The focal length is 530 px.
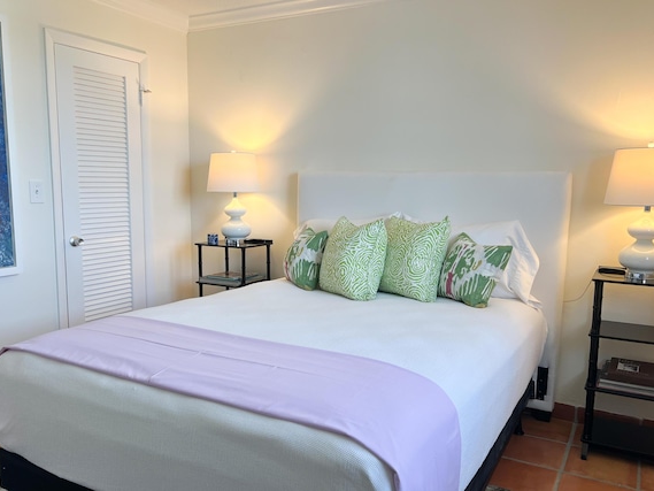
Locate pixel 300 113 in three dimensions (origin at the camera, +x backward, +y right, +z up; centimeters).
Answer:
(-349, -18, 88)

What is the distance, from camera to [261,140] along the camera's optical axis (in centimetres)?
367

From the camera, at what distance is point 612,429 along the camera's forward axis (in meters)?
2.57

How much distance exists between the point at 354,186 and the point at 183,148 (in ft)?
4.74

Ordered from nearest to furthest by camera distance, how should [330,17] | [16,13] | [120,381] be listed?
[120,381], [16,13], [330,17]

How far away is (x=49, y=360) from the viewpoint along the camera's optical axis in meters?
1.72

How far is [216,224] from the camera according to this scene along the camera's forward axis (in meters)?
3.91

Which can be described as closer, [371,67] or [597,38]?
[597,38]

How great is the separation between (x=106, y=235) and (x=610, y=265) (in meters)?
2.93

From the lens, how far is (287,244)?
11.9ft

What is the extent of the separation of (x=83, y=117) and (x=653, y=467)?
138 inches

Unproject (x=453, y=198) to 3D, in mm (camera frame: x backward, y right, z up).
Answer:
(-2954, 710, 265)

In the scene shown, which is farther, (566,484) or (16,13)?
(16,13)

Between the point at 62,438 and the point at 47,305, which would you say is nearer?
the point at 62,438

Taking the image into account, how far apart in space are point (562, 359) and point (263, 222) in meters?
2.09

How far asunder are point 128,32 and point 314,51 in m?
1.21

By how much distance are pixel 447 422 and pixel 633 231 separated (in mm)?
1582

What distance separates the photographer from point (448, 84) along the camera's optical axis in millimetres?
2989

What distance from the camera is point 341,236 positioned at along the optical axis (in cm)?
275

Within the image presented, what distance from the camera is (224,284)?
348cm

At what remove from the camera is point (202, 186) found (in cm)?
395

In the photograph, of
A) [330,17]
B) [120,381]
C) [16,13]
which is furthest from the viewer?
[330,17]

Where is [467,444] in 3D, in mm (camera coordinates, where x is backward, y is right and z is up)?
(-1555, 415, -588)
